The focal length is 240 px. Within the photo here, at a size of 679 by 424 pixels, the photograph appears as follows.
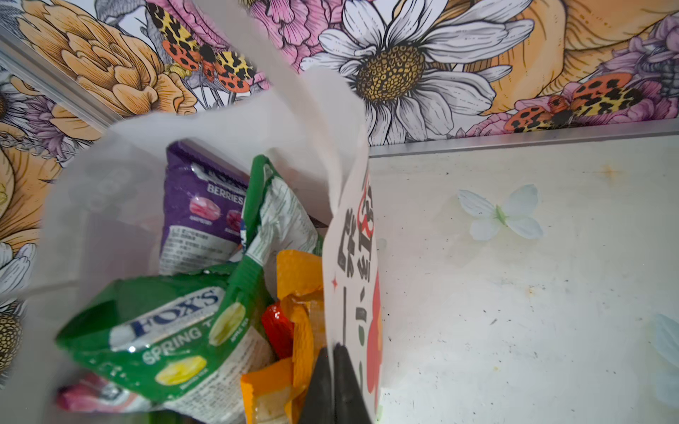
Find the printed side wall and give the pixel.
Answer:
(353, 257)

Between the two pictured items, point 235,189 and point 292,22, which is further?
point 292,22

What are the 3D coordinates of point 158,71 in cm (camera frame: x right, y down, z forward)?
(-31.5, -26.0, 43.1)

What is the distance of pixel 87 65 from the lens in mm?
444

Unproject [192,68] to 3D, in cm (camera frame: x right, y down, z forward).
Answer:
(-24.3, -25.3, 41.1)

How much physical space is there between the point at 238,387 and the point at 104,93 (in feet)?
2.208

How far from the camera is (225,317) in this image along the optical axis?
10.5cm

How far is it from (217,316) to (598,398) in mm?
388

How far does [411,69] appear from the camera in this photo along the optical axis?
346 millimetres

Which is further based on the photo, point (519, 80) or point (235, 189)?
point (519, 80)

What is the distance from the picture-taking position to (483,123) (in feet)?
1.336

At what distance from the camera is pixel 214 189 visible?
144mm

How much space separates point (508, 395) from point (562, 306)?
12.1cm

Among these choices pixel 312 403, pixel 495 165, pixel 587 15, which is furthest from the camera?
pixel 495 165

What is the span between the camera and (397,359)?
32.1 cm

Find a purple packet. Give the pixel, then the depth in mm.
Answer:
[198, 209], 138 mm

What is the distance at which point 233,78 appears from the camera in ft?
1.360

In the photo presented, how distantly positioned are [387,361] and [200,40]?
0.521 meters

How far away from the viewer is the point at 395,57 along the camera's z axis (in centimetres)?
33.4
